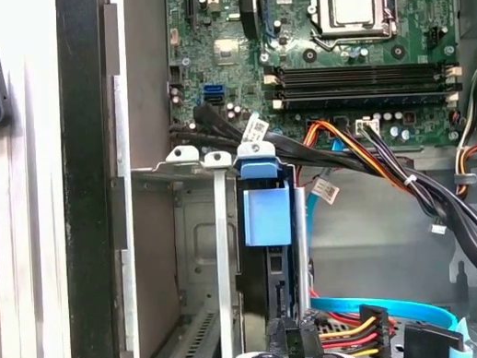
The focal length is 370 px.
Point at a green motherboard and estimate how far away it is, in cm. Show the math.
Location: (215, 53)
Edges: (168, 56), (457, 56)
Span in the image = 457 - 168 = 289 px
Actual span ~ 24.7 cm
Depth = focal length * actual span / span in the image = 370 * 24.7 / 289 = 31.6 cm
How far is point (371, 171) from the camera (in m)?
0.258
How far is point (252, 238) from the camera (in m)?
0.169
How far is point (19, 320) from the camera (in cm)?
32.9
